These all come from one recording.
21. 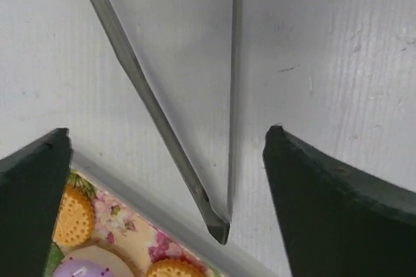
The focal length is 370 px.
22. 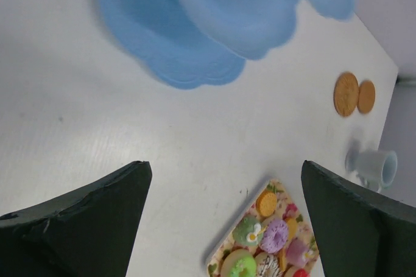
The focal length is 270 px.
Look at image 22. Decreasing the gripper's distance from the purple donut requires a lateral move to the right.
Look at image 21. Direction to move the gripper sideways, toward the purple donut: left.
